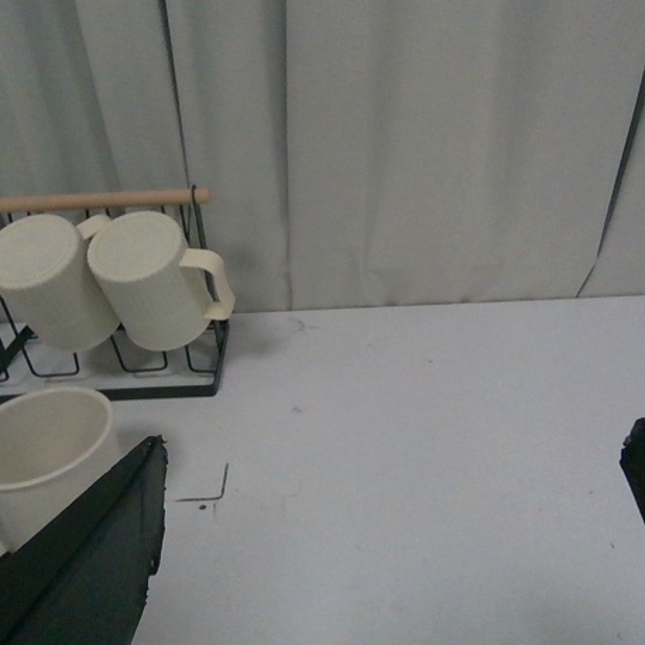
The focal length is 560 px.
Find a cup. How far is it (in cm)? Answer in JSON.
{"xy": [143, 263], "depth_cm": 42.5}
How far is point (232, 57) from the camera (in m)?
0.474
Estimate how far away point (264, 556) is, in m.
0.377
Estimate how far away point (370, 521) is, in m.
0.400
